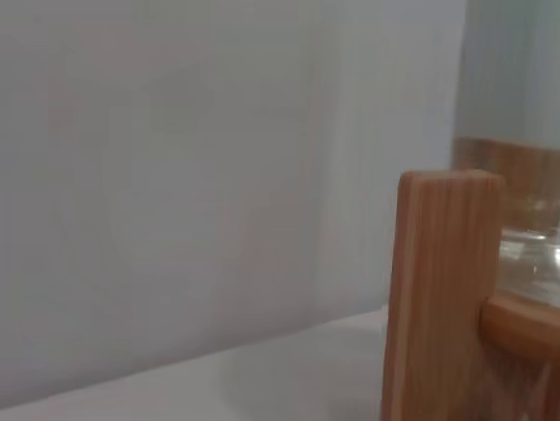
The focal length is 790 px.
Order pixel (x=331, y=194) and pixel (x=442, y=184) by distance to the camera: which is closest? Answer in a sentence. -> Pixel (x=442, y=184) is nearer the lens.
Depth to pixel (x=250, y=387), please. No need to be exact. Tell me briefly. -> Depth: 43 centimetres.
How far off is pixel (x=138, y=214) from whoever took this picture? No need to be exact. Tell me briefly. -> About 42 centimetres from the camera.
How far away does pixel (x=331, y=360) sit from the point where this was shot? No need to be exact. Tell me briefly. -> Estimated at 47 centimetres.
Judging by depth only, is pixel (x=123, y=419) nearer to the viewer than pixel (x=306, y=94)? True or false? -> true
